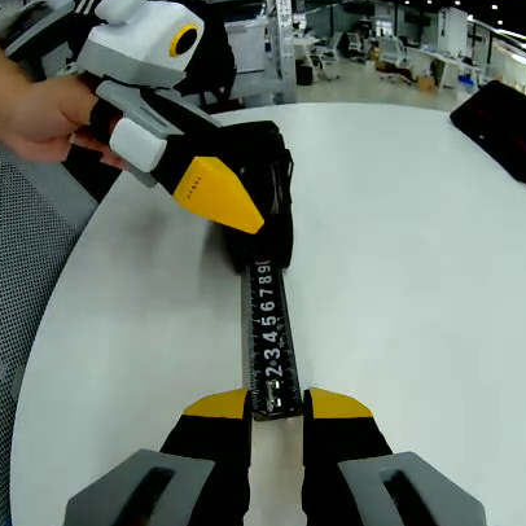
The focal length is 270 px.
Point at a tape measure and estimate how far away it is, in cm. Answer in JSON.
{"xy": [272, 367], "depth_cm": 11.8}
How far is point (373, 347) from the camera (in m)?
0.15
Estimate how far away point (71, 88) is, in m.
0.11
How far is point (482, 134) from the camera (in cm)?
32.9
